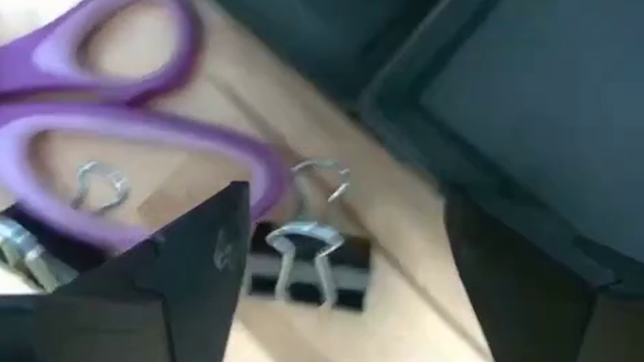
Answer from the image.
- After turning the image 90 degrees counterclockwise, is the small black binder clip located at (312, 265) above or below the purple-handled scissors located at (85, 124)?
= above
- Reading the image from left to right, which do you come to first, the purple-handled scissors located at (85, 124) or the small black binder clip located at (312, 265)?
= the purple-handled scissors
